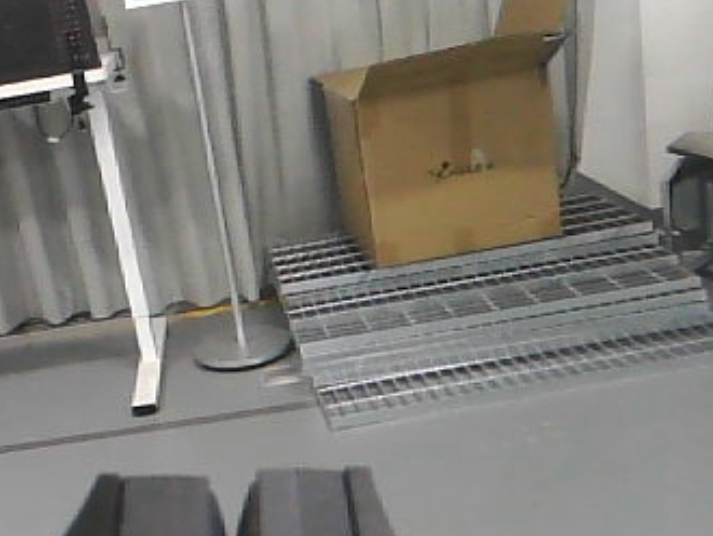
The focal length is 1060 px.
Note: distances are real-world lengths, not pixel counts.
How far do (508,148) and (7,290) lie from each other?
154.1cm

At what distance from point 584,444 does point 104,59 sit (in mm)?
1397

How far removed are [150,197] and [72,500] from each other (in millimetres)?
1239

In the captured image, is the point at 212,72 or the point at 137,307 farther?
the point at 212,72

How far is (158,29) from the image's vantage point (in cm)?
304.1

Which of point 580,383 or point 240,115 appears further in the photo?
point 240,115

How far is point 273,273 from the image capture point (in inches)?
115.94

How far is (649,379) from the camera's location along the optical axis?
8.023 ft

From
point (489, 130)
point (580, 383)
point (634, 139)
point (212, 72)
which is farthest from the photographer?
point (634, 139)

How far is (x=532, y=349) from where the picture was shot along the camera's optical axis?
8.555 ft

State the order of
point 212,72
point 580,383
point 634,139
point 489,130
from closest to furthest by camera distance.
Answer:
1. point 580,383
2. point 489,130
3. point 212,72
4. point 634,139

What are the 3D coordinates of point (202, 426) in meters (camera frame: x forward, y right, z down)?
(2.458, -0.358, 0.371)

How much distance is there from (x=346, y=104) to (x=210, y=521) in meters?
2.67

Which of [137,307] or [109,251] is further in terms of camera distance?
[109,251]

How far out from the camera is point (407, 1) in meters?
3.22

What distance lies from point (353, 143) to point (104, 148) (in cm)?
63.0

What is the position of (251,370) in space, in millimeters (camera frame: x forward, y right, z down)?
(2759, -271, 268)

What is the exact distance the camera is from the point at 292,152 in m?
3.30

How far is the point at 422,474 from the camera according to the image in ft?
7.03

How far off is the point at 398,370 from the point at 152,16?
126.9cm

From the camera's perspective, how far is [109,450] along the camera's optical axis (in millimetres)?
2395

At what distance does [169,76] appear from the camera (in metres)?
3.08

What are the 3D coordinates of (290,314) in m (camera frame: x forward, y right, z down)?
(2.665, -0.164, 0.117)
